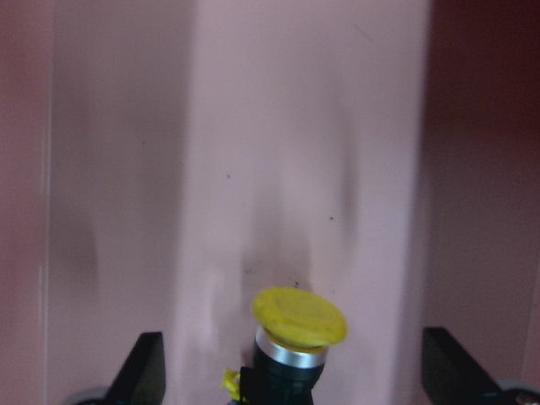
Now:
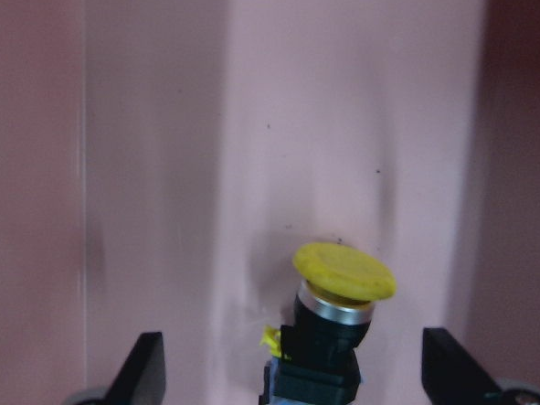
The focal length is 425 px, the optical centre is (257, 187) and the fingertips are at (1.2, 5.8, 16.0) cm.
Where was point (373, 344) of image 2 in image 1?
[329, 383]
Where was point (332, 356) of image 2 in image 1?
[288, 398]
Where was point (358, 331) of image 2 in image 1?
[313, 373]
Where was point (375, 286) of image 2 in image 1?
[326, 331]
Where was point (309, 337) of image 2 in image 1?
[266, 381]
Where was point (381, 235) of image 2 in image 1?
[336, 278]
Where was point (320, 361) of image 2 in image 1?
[277, 403]
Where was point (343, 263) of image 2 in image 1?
[297, 308]
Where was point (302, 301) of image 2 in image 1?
[259, 345]
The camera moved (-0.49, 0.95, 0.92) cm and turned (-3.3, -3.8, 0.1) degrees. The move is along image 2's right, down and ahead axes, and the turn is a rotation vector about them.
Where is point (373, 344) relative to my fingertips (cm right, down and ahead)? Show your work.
Same point in image 1: (329, 383)
Lens distortion: small
Corrected for the turn = (329, 383) rotated by (3.3, 3.8, -0.1) degrees = (357, 356)
Parallax in x = 357 - 373 = -16 px
Pixels from centre = 357 - 257 = 100 px
Depth = (focal length * move right - pixels from centre * move ahead) / parallax = (425 * (-0.49) - 100 * 0.92) / (-16) = (-208.25 - 92) / (-16) = -300.25 / (-16) = 18.8 cm
Right of the camera = (x - centre x) * depth / focal length = (373 - 257) * 18.8 / 425 = 5.1 cm
Down from the camera = (y - centre y) * depth / focal length = (344 - 187) * 18.8 / 425 = 6.9 cm
From the fingertips = (right, down, depth) - fingertips = (5.1, 6.9, 18.8) - (1.2, 5.8, 16.0) = (3.9, 1.1, 2.8) cm
Would the fingertips close on that exact spot? no
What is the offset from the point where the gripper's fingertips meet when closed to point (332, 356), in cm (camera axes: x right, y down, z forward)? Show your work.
Same point in image 1: (288, 398)
Lens distortion: small
Corrected for the turn = (288, 398) rotated by (3.3, 3.8, -0.1) degrees = (316, 370)
Parallax in x = 316 - 332 = -16 px
Pixels from centre = 316 - 257 = 59 px
Depth = (focal length * move right - pixels from centre * move ahead) / parallax = (425 * (-0.49) - 59 * 0.92) / (-16) = (-208.25 - 54.28) / (-16) = -262.53 / (-16) = 16.4 cm
Right of the camera = (x - centre x) * depth / focal length = (332 - 257) * 16.4 / 425 = 2.9 cm
Down from the camera = (y - centre y) * depth / focal length = (356 - 187) * 16.4 / 425 = 6.5 cm
From the fingertips = (right, down, depth) - fingertips = (2.9, 6.5, 16.4) - (1.2, 5.8, 16.0) = (1.7, 0.7, 0.4) cm
Would the fingertips close on that exact spot? yes
